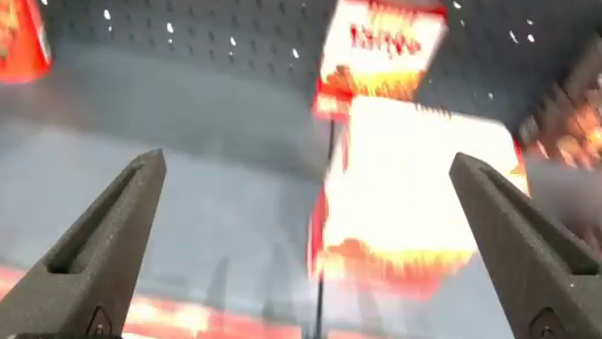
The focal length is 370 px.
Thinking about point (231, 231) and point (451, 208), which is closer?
point (451, 208)

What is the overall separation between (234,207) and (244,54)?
0.687ft

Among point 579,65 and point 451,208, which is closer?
point 451,208

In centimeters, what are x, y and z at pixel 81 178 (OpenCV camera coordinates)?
(-20.1, 0.8, 33.0)

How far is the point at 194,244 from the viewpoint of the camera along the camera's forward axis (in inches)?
12.13

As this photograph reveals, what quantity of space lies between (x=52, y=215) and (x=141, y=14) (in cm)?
25.6

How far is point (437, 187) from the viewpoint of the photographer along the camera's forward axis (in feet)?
0.840

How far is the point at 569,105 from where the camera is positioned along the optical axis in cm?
41.6

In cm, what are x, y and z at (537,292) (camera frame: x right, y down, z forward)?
(5.1, 2.7, 8.2)

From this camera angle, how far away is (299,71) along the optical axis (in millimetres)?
461

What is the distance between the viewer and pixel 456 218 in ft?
0.821

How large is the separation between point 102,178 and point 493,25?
421 mm

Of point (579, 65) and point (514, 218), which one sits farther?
point (579, 65)

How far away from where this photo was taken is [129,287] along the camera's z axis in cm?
9.0

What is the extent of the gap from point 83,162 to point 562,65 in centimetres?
51.2

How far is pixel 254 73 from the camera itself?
0.469m

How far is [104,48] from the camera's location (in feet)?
1.503
